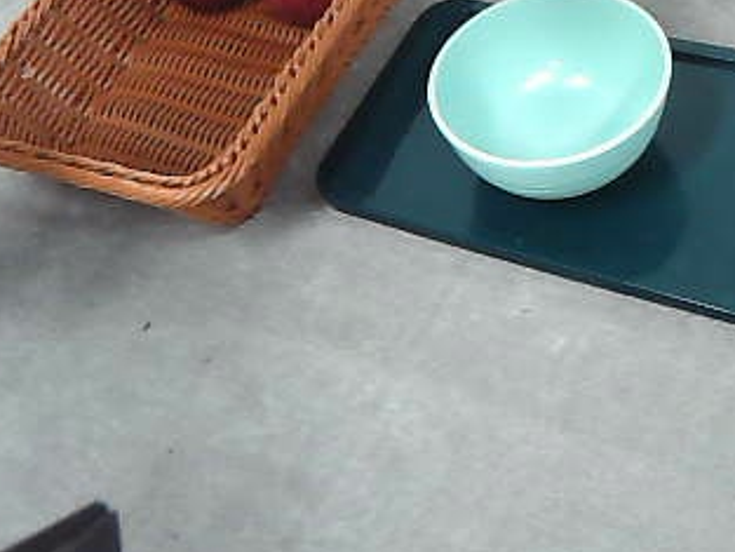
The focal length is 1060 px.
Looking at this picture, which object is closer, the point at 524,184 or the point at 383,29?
the point at 524,184

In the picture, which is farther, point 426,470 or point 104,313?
point 104,313

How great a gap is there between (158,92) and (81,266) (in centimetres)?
12.1

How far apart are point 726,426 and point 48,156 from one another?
0.360 metres

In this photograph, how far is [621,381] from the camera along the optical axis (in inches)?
18.49

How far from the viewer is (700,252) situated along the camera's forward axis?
1.616ft

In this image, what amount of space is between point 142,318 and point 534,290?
205mm

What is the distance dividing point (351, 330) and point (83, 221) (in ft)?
0.609

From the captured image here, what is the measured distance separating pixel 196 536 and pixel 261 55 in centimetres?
29.9

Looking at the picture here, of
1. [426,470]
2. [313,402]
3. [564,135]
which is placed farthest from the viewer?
[564,135]

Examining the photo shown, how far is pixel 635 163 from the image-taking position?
0.533 metres

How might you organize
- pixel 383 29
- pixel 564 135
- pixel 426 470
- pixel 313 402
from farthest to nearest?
pixel 383 29 > pixel 564 135 > pixel 313 402 > pixel 426 470

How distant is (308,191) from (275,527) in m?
0.193

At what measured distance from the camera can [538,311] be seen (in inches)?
19.82

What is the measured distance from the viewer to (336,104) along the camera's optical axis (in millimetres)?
624

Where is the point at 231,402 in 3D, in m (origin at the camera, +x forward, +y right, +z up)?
(0.522, -0.065, -0.061)

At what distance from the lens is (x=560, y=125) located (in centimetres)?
55.3

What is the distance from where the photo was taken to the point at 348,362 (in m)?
0.516

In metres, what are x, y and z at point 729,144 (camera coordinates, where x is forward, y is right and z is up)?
(0.524, 0.184, 0.068)

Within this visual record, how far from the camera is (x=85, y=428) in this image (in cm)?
53.9

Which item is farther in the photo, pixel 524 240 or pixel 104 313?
pixel 104 313

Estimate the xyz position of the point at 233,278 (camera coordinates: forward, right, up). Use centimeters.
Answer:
(56.7, -6.9, -0.1)

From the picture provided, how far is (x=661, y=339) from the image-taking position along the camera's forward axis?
0.476 metres
